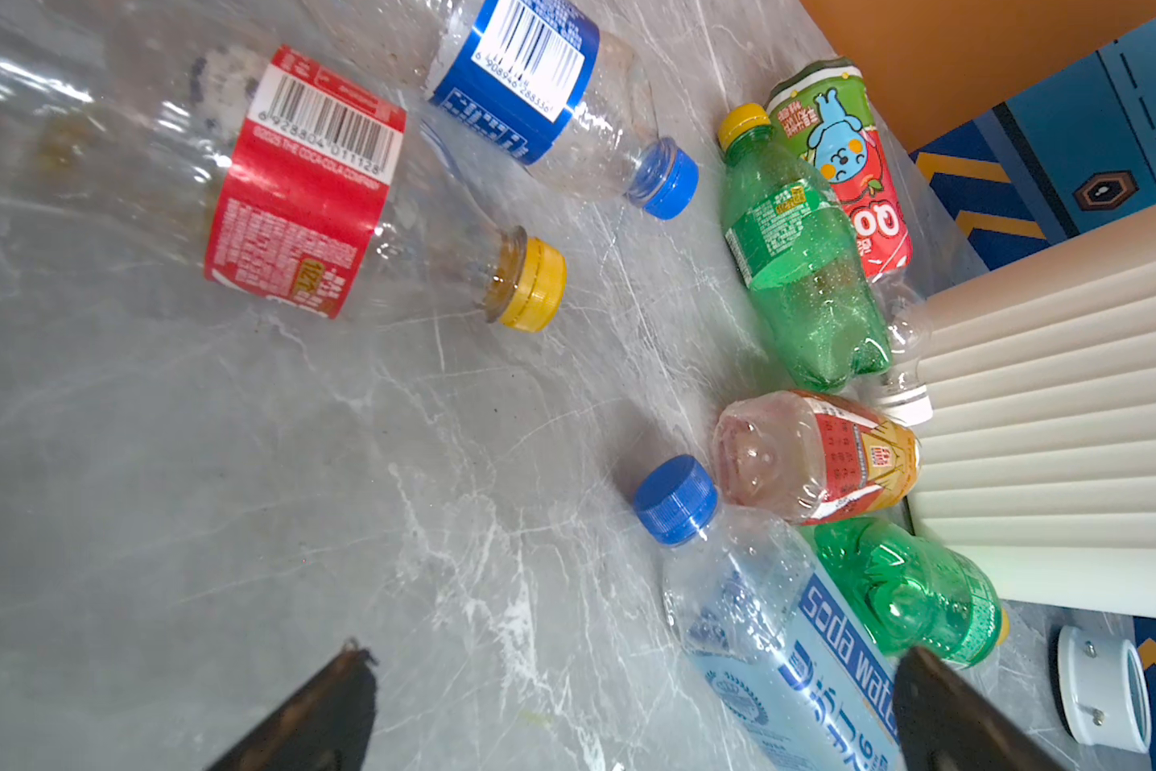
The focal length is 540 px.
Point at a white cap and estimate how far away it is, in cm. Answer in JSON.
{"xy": [910, 399], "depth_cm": 32.9}
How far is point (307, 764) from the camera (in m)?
0.076
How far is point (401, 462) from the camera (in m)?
0.183
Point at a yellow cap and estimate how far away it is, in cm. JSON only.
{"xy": [539, 288], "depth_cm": 17.9}
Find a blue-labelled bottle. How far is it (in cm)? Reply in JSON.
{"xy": [438, 10], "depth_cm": 17.0}
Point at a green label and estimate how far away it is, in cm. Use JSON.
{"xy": [770, 225], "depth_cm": 28.3}
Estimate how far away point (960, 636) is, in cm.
27.3
